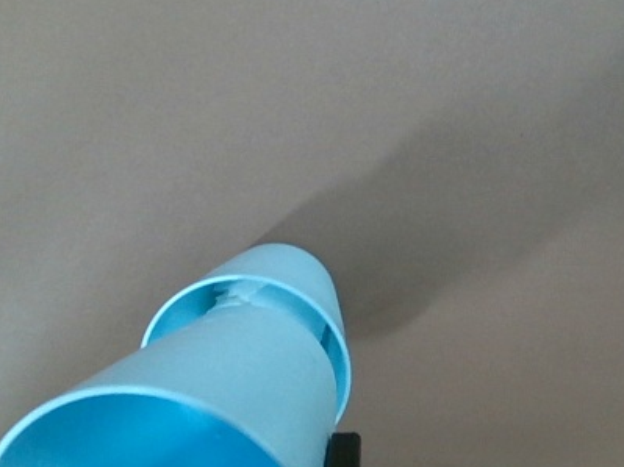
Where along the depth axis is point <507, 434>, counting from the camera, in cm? 28.3
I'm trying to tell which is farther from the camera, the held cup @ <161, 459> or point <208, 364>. held cup @ <161, 459>
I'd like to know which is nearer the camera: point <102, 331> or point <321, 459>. point <321, 459>
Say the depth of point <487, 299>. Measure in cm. 26.9
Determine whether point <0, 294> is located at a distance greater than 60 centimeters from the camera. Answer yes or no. no
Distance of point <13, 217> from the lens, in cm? 28.4
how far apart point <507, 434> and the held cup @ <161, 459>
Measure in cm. 17.3
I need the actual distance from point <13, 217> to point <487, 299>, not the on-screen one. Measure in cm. 21.7
